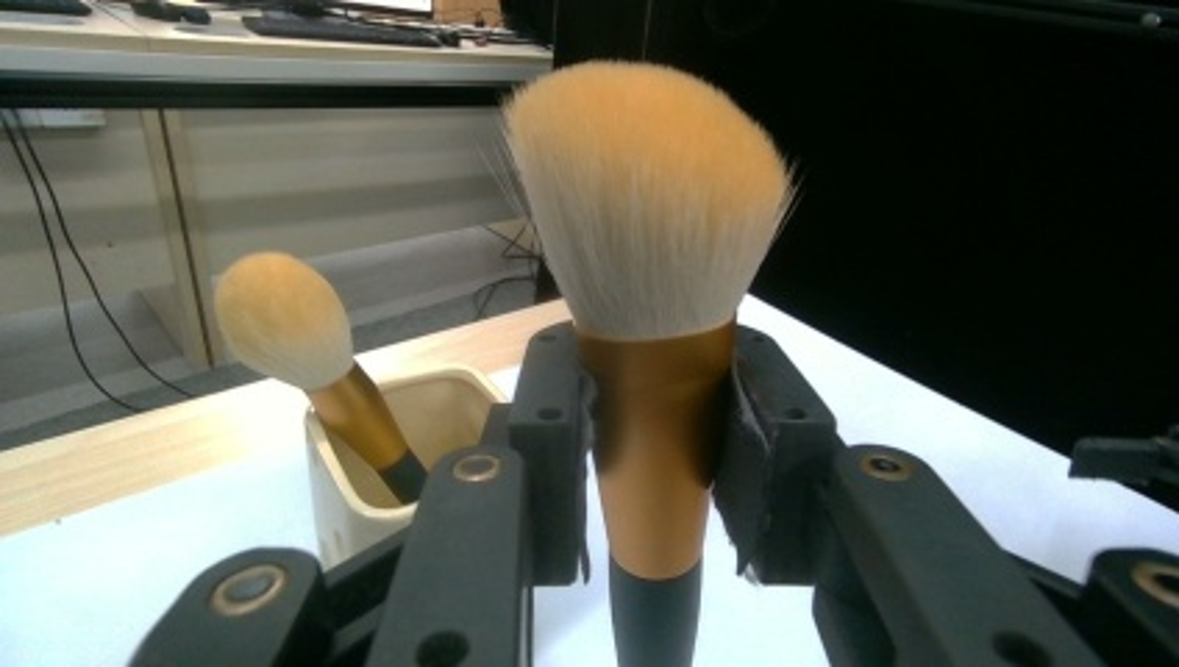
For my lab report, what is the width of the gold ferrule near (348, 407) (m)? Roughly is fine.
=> 0.02 m
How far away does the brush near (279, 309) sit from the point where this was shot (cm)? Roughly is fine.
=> 21 cm
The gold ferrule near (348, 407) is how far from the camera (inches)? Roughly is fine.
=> 9 in
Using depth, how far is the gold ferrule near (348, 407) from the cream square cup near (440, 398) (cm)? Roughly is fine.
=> 6 cm
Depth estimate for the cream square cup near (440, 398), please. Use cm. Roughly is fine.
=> 29 cm
